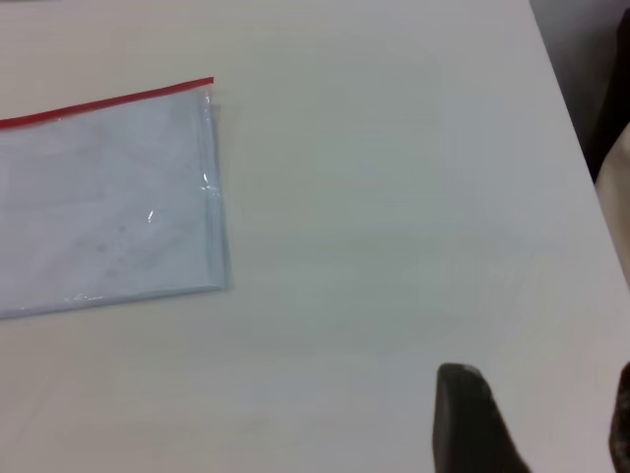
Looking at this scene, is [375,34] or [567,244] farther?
[375,34]

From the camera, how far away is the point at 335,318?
1.673 ft

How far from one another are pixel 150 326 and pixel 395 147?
29.0 centimetres

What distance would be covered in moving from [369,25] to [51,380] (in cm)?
49.7

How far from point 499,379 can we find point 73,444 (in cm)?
33.7

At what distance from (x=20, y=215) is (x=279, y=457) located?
337mm

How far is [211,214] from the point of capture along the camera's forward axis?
56.8 centimetres

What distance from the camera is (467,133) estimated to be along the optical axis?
23.81 inches

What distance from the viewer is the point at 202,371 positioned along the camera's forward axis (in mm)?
493

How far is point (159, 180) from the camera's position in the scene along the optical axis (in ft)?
1.933

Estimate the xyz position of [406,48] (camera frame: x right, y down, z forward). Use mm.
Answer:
(107, -213, 666)

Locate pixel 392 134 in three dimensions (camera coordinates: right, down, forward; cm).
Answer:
(8.4, -10.9, 60.7)

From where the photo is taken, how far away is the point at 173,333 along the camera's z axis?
20.05 inches

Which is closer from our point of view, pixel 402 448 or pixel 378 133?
pixel 402 448

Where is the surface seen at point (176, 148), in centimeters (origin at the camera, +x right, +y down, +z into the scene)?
(-13.5, -9.5, 60.9)

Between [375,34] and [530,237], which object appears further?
[375,34]

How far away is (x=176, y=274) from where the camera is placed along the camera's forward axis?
0.536 m

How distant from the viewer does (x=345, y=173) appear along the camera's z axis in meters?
0.585

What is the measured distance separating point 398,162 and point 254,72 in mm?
195

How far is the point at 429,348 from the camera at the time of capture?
496 mm

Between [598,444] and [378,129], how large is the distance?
34.3cm
